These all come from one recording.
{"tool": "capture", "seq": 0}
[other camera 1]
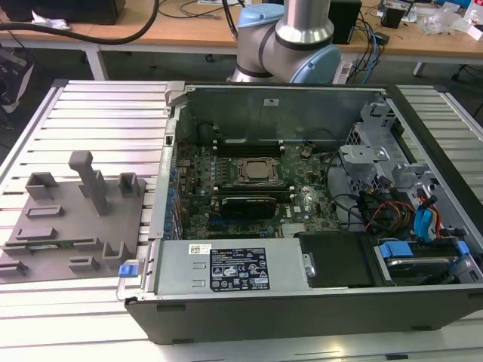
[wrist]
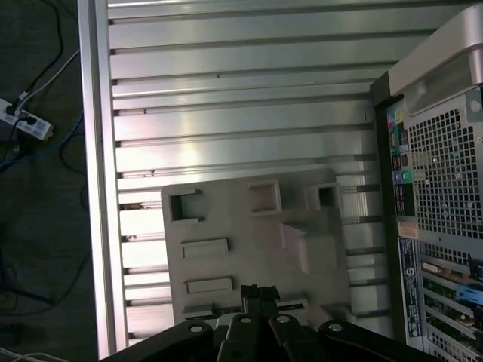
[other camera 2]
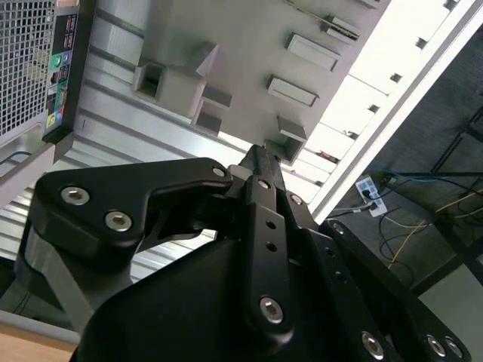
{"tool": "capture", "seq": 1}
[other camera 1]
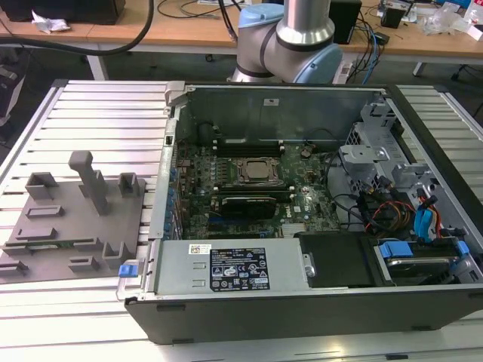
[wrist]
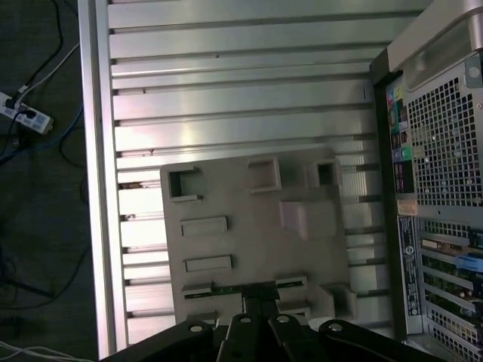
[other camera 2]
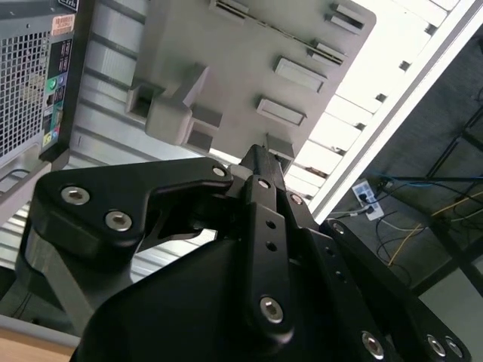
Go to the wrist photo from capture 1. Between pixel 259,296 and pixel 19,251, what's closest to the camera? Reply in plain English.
Between pixel 259,296 and pixel 19,251, the one more in the foreground is pixel 259,296.
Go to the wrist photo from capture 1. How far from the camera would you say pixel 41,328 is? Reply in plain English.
The scene depth at pixel 41,328 is 116.8 centimetres.
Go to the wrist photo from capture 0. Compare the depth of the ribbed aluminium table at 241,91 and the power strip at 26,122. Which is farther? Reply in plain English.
Between the ribbed aluminium table at 241,91 and the power strip at 26,122, the greater distance from the camera belongs to the power strip.
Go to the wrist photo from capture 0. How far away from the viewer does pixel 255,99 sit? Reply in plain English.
Measured from the camera, pixel 255,99 is 38.0 centimetres away.
